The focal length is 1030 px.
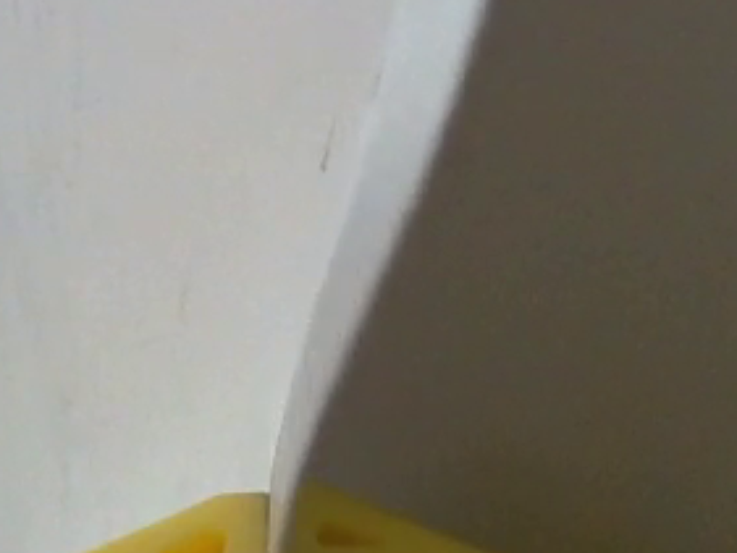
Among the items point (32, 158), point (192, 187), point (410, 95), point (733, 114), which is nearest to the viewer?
point (733, 114)

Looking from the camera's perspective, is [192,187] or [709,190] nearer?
[709,190]

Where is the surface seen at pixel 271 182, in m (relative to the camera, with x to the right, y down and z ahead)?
(-0.011, -0.011, 0.116)

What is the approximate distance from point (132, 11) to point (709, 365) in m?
0.090

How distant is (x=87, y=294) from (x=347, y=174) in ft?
0.173

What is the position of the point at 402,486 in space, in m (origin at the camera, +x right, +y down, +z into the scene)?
(0.003, 0.019, 0.100)

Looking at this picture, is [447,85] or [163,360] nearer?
[447,85]

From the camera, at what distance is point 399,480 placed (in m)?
0.100

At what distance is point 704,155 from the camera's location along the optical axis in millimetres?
81

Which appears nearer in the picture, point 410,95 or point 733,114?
point 733,114

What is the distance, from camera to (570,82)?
0.088 metres

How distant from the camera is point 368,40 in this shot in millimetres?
104

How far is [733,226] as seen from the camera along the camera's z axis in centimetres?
8.0

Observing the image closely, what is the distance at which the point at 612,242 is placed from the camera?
0.282 feet

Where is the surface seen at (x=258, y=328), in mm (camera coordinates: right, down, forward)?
(-13, 6, 117)

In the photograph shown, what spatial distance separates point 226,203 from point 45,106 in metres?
0.047

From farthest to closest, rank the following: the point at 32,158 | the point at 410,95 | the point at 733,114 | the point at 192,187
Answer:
1. the point at 32,158
2. the point at 192,187
3. the point at 410,95
4. the point at 733,114

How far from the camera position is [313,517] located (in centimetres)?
8.6

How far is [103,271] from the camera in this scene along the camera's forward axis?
13.9 cm

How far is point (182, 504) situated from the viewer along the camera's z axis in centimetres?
12.6

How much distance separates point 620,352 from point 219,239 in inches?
2.10

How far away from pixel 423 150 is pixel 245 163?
0.029 metres
